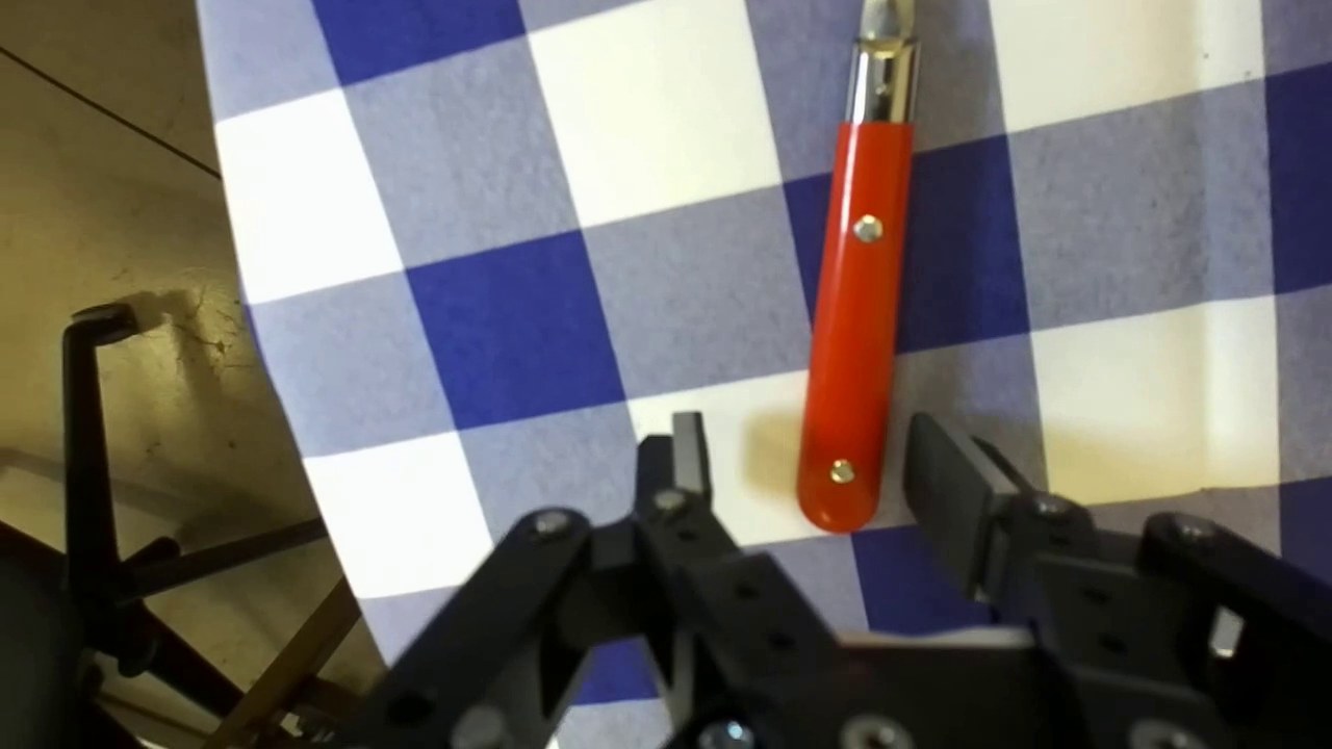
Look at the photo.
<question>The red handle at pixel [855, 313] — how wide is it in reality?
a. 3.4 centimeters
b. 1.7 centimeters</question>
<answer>b. 1.7 centimeters</answer>
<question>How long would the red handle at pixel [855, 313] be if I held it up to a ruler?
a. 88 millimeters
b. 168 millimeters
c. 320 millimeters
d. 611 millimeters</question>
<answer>a. 88 millimeters</answer>
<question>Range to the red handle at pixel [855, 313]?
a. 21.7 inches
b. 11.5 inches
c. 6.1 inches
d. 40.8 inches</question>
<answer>c. 6.1 inches</answer>
